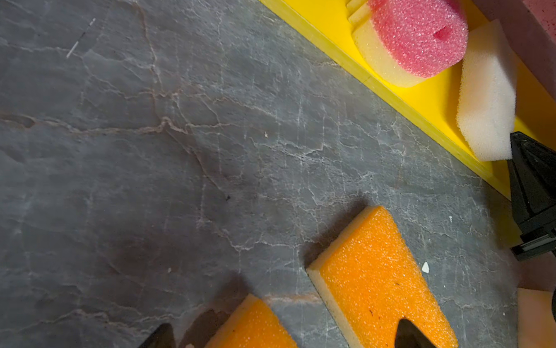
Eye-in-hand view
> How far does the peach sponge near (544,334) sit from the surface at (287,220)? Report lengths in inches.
11.5 in.
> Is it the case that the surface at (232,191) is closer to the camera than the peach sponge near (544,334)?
Yes.
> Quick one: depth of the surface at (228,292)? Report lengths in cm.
15.2 cm.
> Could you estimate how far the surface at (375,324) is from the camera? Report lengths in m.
0.169 m.
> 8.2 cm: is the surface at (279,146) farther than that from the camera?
Yes.
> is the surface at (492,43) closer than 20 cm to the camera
No.
